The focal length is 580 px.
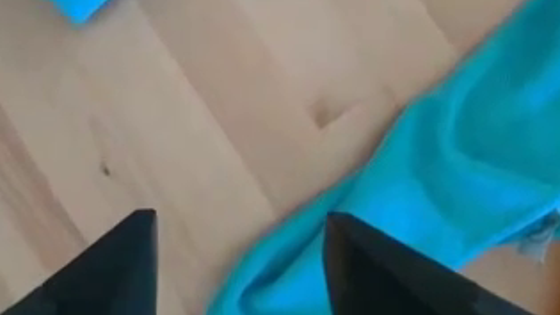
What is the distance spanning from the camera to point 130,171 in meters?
0.305

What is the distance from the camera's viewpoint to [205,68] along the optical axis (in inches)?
12.55

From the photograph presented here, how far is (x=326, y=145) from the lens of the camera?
330 millimetres

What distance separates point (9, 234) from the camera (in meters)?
0.288

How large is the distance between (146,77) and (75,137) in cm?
5.1

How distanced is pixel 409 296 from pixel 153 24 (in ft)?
0.886

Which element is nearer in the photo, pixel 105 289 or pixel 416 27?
pixel 105 289

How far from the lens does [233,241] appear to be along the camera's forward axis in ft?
1.030

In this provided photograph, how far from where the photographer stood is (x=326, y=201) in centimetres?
31.5

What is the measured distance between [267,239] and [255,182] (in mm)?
33

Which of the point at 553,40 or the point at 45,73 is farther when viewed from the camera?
the point at 553,40

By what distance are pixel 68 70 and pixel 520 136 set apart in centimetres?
25.2

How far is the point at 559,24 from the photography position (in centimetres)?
34.7

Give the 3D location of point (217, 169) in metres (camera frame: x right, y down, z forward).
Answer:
(-0.035, 0.007, 0.315)

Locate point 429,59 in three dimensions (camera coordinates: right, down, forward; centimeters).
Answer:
(8.5, -5.7, 34.9)

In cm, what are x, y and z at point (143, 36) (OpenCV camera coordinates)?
(-7.7, -6.8, 31.3)

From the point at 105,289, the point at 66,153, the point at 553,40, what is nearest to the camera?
the point at 105,289

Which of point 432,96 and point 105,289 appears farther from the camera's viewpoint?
point 432,96

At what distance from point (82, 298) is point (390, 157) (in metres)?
0.265

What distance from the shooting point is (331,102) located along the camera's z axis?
1.094 feet

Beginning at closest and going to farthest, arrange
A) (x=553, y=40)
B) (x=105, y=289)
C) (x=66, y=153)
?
(x=105, y=289), (x=66, y=153), (x=553, y=40)

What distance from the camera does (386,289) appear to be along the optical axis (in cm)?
8.2

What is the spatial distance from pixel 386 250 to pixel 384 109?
0.844 feet
